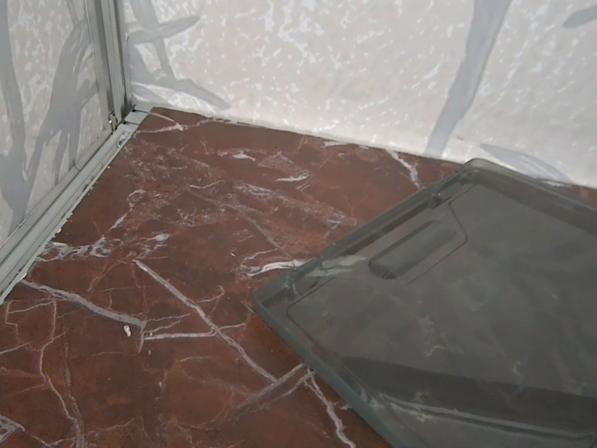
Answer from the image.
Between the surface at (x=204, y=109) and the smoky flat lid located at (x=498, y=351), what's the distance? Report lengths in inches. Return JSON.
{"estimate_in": 15.5}
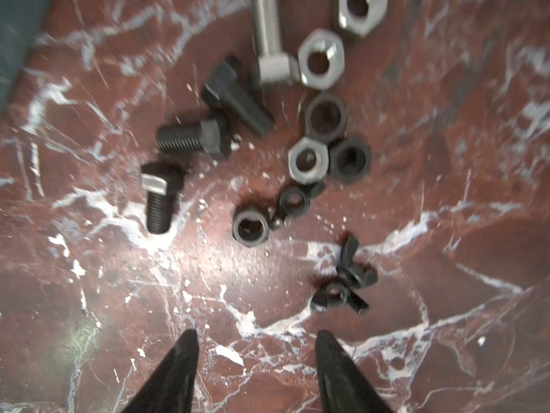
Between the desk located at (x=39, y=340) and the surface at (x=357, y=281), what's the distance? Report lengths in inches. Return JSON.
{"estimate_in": 10.2}
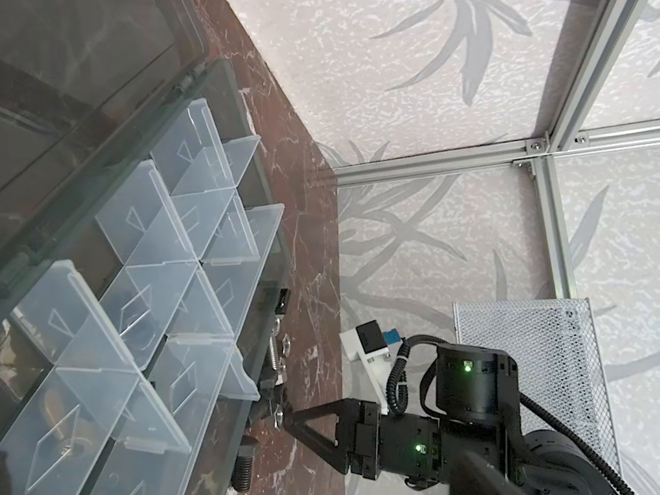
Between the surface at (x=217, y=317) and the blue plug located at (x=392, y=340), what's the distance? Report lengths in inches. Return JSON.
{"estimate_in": 11.3}
